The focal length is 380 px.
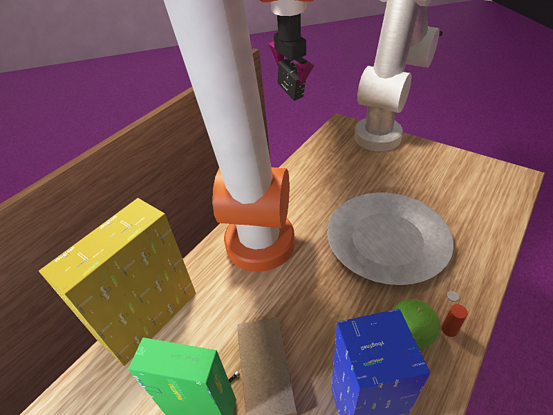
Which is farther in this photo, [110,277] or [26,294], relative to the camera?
[26,294]

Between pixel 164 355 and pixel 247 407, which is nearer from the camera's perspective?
pixel 164 355

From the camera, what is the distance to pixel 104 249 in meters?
0.510

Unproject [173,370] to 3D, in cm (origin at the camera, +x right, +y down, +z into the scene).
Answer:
(-11.7, 18.4, 43.3)

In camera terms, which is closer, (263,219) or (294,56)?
(263,219)

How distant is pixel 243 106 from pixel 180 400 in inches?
14.90

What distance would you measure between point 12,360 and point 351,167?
2.872ft

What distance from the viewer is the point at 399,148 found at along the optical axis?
964 mm

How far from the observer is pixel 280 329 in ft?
2.016

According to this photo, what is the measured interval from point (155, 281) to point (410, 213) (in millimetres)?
515

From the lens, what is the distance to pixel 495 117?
97.74 inches

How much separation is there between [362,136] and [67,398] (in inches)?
31.48

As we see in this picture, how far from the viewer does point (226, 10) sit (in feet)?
1.237

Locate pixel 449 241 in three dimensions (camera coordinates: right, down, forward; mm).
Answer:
(327, 63, 723)

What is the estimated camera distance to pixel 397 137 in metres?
0.943

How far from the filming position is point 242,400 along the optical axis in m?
0.561

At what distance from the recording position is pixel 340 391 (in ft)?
1.596

